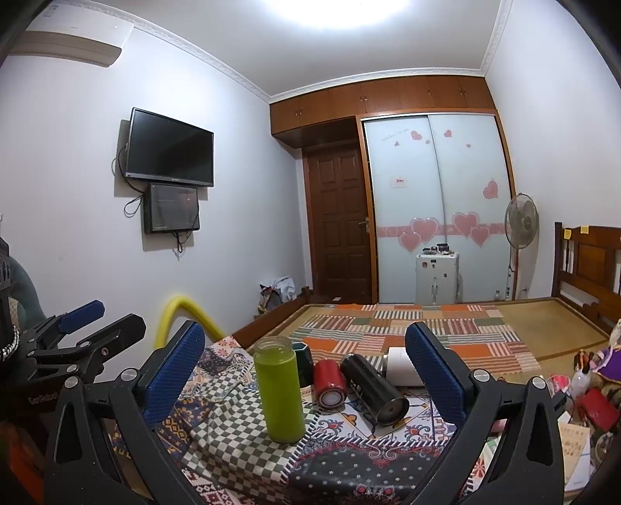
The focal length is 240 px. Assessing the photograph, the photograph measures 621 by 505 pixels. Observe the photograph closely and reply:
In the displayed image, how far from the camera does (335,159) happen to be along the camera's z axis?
2897 millimetres

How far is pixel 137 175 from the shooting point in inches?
39.87

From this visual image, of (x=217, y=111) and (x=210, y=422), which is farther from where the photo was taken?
(x=217, y=111)

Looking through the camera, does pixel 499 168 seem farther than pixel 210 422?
Yes

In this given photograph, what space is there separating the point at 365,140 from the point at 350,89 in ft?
2.070

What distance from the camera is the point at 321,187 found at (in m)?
3.037

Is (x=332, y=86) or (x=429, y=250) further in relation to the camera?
(x=332, y=86)

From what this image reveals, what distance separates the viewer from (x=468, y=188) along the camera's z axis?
180.1 cm

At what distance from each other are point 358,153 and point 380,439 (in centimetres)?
299.4

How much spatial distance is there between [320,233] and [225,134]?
1.770m

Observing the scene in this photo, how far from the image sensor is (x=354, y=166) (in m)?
2.805

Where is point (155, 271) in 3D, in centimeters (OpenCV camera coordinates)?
(-87.1, 8.4, 122.0)

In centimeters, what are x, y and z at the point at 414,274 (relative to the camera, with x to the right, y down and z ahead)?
(106.9, 16.0, 213.8)

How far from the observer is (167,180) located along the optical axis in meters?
1.208

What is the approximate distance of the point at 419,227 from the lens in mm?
2075

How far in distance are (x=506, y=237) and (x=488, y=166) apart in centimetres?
70.7

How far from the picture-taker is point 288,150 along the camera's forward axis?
9.459 ft
